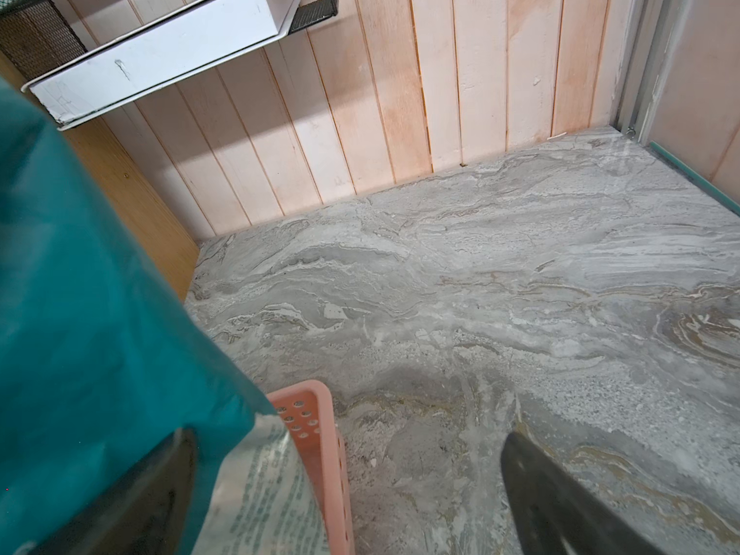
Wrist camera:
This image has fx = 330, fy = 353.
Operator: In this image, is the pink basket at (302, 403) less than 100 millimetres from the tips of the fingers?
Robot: No
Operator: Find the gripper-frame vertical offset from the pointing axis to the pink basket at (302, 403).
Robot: 127 millimetres down
